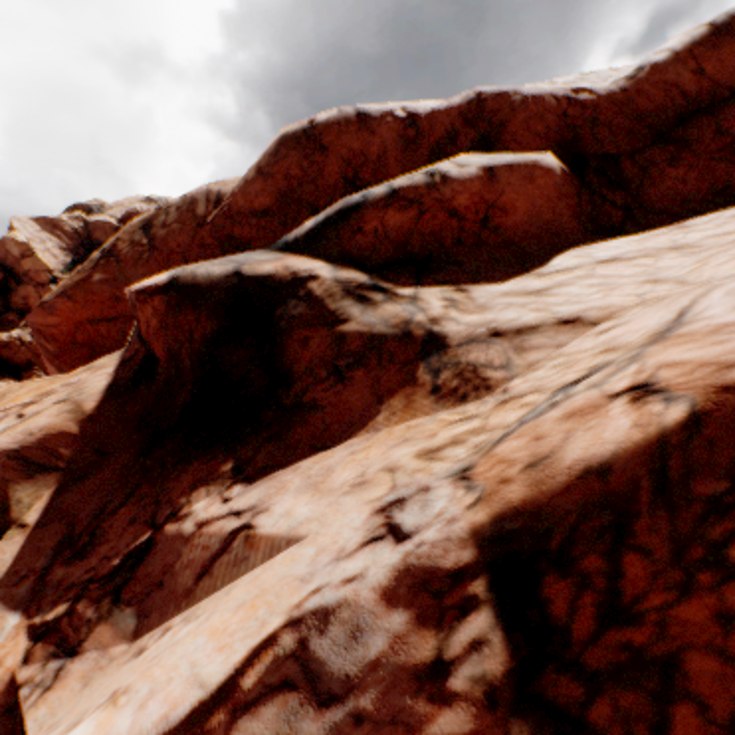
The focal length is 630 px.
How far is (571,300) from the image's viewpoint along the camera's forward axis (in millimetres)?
11336

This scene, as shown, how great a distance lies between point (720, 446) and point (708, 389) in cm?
61

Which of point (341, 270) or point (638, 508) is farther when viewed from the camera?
point (341, 270)

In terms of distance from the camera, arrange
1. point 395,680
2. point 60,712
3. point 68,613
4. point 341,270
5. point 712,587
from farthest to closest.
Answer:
point 341,270 > point 68,613 > point 60,712 > point 395,680 > point 712,587

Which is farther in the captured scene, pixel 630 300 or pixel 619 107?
pixel 619 107

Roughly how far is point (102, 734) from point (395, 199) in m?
12.8

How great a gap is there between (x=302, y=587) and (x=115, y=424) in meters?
10.3

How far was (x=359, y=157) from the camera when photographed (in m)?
19.1

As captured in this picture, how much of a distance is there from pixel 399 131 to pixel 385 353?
979cm

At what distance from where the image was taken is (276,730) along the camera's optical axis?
16.5 ft

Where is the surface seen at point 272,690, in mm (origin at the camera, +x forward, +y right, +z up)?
(5296, -855, -2898)

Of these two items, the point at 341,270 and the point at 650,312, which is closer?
the point at 650,312

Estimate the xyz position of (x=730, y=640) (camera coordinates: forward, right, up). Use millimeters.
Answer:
(4355, 2621, -1976)

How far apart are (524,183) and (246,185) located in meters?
9.33

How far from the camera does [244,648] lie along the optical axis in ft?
19.6

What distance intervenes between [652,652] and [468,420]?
4859 mm

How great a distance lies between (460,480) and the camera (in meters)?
7.38

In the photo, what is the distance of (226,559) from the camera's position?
9.16 m

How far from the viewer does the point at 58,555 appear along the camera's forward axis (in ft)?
38.6

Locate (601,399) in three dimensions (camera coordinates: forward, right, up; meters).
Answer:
(6.73, 2.46, -0.37)

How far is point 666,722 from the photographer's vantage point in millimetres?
4375

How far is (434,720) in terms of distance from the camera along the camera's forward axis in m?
4.88

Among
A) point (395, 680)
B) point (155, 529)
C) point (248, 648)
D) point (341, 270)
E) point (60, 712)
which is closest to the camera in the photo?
point (395, 680)
